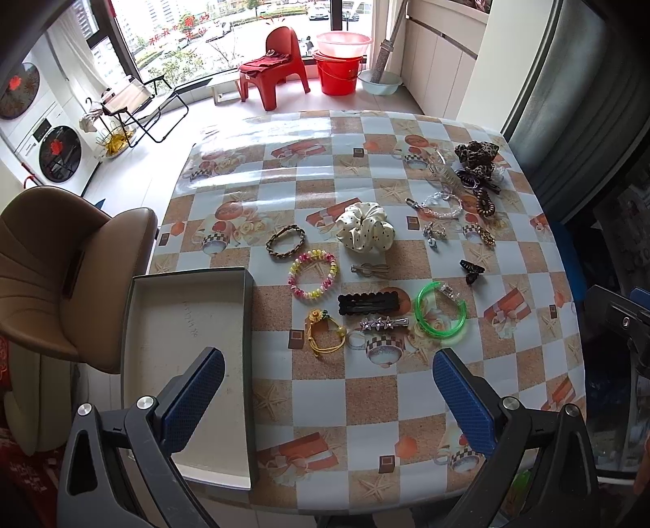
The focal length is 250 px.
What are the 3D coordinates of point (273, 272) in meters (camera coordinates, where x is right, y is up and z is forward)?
(-0.079, 0.008, 0.356)

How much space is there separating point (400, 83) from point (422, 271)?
5.784ft

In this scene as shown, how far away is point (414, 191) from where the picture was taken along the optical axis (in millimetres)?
405

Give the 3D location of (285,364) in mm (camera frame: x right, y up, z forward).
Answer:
(-55, -112, 307)

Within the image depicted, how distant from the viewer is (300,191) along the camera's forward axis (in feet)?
1.341

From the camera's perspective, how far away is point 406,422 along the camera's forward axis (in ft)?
0.896

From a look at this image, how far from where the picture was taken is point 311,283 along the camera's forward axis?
1.139 ft

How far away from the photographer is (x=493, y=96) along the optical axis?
0.481m

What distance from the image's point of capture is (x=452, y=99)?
0.874m

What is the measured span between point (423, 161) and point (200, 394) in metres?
0.504

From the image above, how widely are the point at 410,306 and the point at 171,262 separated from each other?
386mm

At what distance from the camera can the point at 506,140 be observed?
0.497 m

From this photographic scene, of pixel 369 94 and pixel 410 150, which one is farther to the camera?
pixel 369 94

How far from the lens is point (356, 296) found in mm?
332

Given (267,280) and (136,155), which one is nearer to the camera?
(267,280)

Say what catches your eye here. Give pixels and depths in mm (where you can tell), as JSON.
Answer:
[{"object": "yellow cord bracelet", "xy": [325, 337]}, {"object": "leopard scrunchie", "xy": [475, 156], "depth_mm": 385}, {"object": "empty grey box", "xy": [185, 345], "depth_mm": 310}, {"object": "brown chair", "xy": [53, 276]}, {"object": "star clip", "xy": [384, 322], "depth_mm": 316}, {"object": "black clip", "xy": [367, 303], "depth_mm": 330}]

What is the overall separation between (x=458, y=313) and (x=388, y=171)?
0.908 ft

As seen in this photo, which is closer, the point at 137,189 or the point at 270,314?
the point at 270,314
